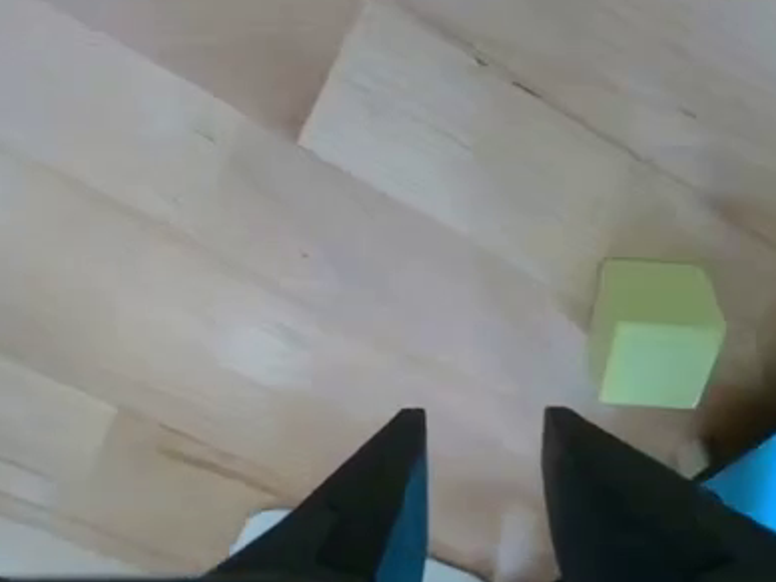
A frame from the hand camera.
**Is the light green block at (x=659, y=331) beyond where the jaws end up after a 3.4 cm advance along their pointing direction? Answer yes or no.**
Yes.

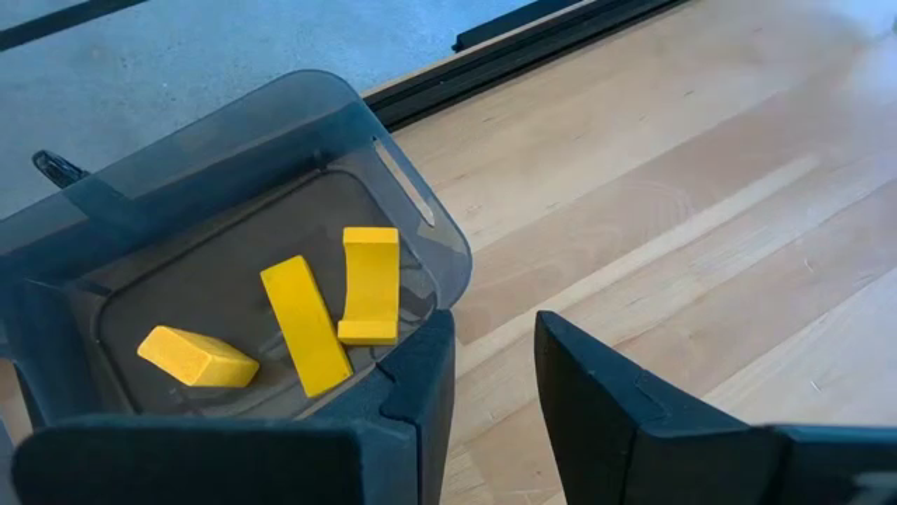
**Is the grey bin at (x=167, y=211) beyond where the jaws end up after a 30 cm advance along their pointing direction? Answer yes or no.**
No.

